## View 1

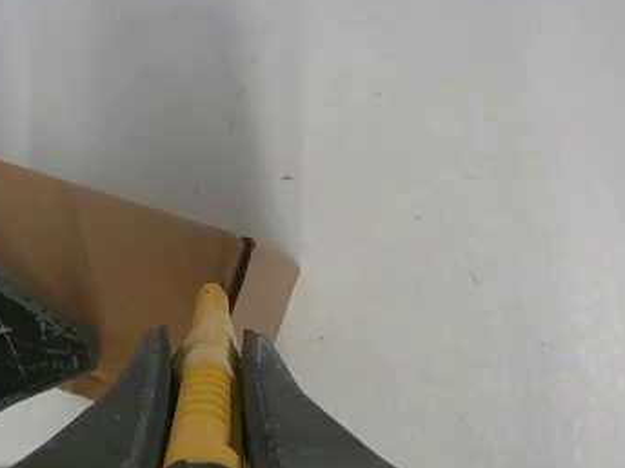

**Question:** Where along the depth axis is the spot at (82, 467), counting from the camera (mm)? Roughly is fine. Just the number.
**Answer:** 77

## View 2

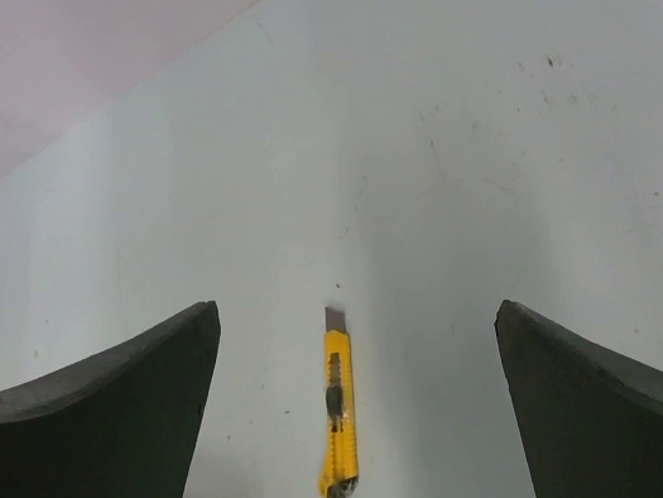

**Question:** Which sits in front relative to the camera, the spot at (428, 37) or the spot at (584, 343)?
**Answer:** spot at (584, 343)

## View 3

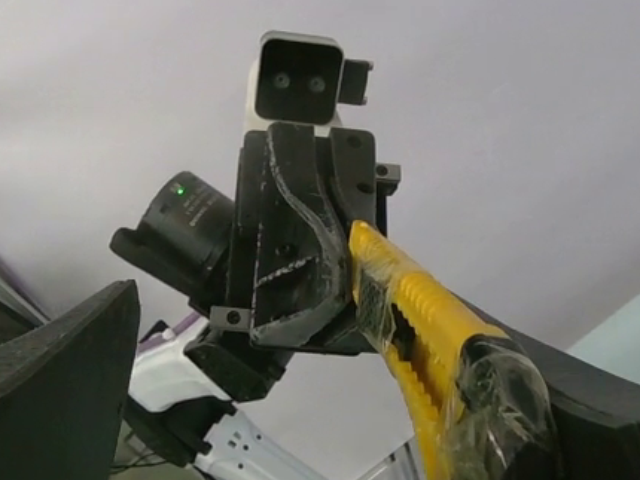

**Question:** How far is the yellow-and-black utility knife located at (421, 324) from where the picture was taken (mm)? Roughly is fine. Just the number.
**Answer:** 119

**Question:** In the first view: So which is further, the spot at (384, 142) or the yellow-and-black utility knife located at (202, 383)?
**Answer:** spot at (384, 142)

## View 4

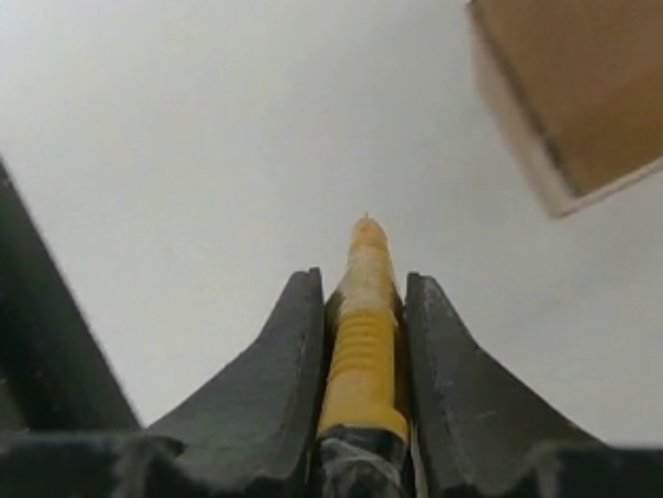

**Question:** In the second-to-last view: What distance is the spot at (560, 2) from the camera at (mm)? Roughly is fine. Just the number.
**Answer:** 753

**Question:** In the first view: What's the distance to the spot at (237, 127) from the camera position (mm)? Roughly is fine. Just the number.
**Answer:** 312

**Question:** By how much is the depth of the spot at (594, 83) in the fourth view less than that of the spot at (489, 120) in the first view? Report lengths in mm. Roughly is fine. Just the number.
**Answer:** 95

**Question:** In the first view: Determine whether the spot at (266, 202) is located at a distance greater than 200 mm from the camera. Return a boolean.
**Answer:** true

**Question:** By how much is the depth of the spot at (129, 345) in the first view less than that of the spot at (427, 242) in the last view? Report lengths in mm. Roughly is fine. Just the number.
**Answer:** 112

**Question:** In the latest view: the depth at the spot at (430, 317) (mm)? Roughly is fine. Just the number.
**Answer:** 115

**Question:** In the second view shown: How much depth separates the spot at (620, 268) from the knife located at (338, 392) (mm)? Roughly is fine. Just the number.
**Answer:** 77

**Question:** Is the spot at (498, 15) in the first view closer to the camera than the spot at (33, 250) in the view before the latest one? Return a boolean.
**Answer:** true

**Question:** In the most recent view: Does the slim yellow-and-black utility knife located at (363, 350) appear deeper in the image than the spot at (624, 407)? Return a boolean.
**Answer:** false

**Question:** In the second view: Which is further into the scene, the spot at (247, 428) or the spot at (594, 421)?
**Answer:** spot at (247, 428)

